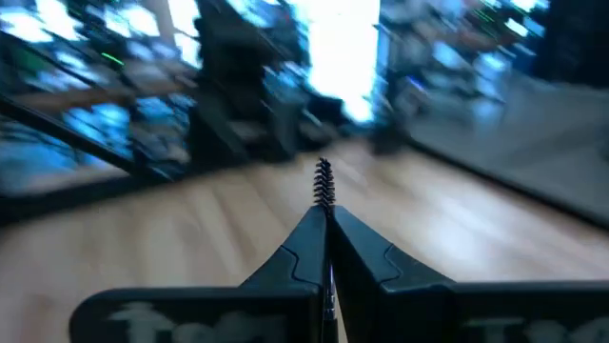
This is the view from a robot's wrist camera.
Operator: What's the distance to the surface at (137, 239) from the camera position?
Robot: 0.42 metres
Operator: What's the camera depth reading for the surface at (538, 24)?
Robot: 3.57 metres
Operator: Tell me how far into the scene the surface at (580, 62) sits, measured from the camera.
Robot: 3.60 metres
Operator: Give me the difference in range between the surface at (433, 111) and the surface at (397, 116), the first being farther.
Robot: 2.84 metres
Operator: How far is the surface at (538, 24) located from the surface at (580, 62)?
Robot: 0.68 metres
